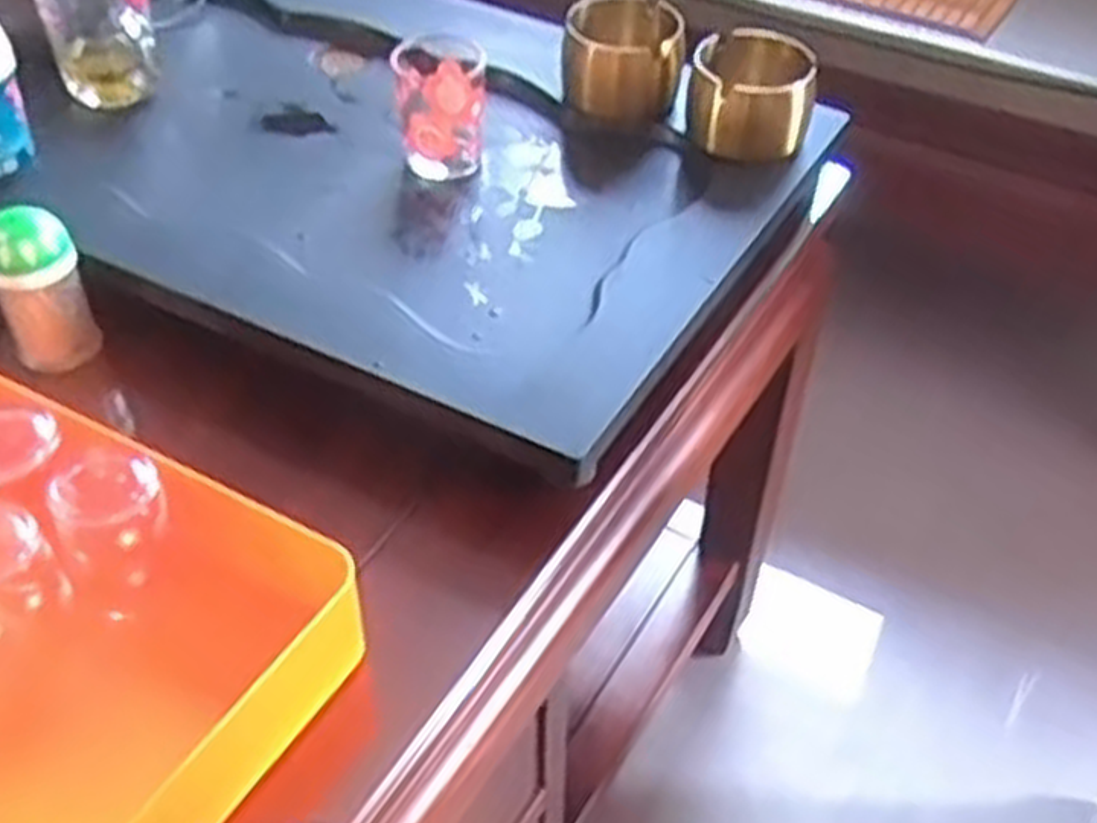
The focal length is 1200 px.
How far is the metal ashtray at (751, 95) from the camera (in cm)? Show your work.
Edges: (751, 27), (751, 163)
Actual size ≈ 8.6 cm
Size in pixels = 163 - 27 = 136 px
Depth = focal length · actual size / size in pixels = 1200 · 8.6 / 136 = 75.9 cm
